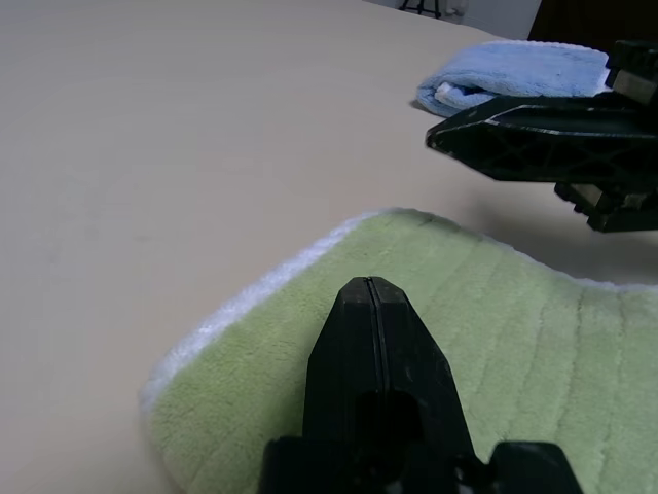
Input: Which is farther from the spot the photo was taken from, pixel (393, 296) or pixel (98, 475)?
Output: Pixel (98, 475), I'd say.
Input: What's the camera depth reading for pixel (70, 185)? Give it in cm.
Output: It's about 26.9 cm away.
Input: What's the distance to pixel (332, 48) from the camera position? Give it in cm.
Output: That's 54.6 cm.
